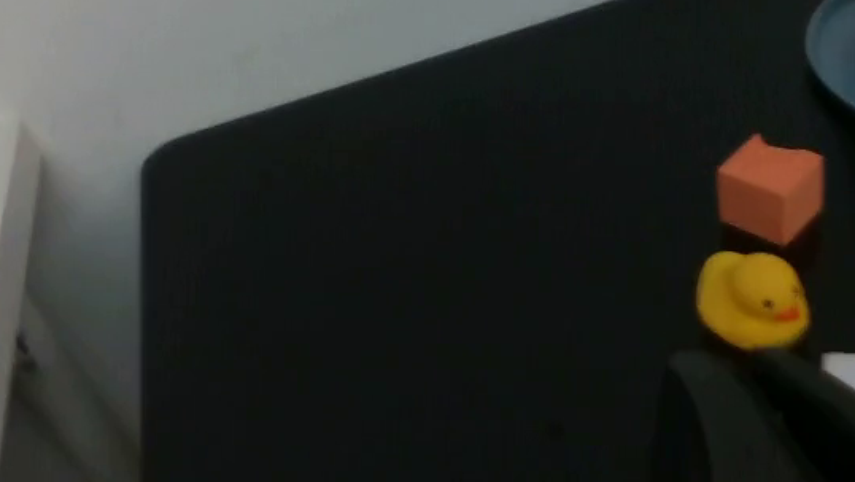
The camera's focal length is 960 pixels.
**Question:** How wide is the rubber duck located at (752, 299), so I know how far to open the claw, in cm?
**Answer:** 5.3

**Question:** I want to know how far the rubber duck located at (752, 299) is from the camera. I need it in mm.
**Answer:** 473

